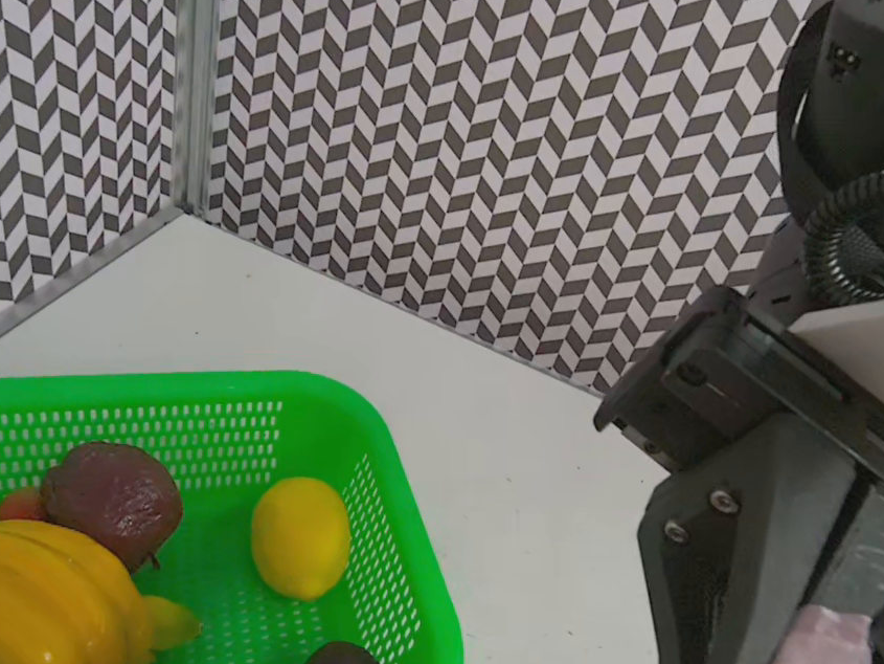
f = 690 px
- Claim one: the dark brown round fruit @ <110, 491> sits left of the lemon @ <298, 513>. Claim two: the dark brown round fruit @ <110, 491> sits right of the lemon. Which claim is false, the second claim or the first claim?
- The second claim
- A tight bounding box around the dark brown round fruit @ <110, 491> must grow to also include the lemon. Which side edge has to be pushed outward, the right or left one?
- Right
